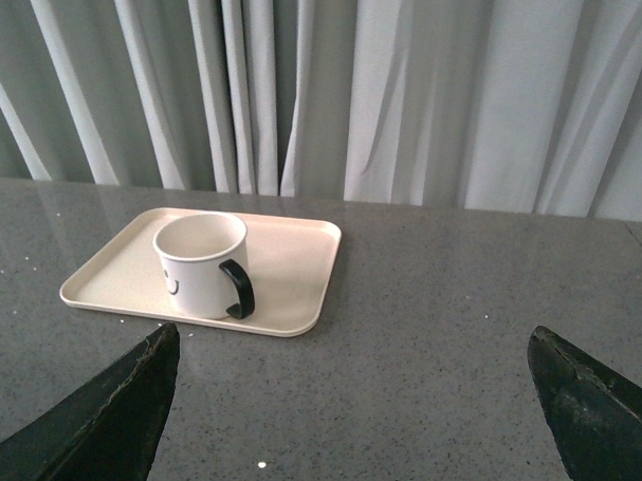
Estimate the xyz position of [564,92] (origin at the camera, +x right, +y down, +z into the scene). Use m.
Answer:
(0.305, -0.186, 0.526)

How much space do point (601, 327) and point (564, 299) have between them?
0.05 metres

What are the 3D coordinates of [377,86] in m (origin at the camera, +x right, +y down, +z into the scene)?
(0.073, -0.201, 0.547)

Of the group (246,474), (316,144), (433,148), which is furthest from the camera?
(316,144)

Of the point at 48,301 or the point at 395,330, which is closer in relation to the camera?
the point at 395,330

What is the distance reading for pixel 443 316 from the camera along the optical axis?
0.45 meters

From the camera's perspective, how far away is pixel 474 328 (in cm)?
43.5

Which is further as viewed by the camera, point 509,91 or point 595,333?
point 509,91

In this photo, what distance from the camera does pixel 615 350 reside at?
0.41 meters

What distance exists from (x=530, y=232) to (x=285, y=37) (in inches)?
17.21

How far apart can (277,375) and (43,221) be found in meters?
0.49

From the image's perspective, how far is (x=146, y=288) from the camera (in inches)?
19.58

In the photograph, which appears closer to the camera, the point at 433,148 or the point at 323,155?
the point at 433,148

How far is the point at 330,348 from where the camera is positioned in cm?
41.4

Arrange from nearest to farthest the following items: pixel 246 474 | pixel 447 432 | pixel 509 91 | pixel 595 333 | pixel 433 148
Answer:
pixel 246 474 → pixel 447 432 → pixel 595 333 → pixel 509 91 → pixel 433 148

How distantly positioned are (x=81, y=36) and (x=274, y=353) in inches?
22.21

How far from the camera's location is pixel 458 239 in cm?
58.3

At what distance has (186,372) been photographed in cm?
39.2

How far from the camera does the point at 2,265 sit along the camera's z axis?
0.54 meters

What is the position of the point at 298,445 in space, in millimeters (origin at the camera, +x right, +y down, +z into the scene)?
(-18, 161, 328)

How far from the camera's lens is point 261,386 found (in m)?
0.38

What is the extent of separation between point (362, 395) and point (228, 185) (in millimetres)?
453

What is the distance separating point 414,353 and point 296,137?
372 mm
